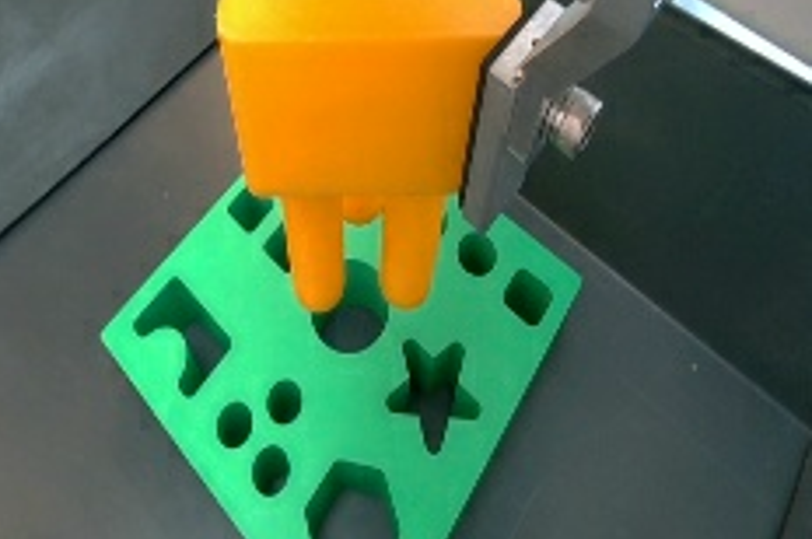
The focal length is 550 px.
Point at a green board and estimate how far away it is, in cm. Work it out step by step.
Position in the image: (323, 418)
Endpoints: (143, 288), (482, 470)
Apparent size = sqrt((482 - 143)^2 + (470 - 288)^2) = 385 px
Real size: about 23.6 cm
Distance = focal length * real size / apparent size = 550 * 23.6 / 385 = 33.7 cm
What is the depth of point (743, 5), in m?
0.062
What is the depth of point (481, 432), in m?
0.319
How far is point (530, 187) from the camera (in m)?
0.445
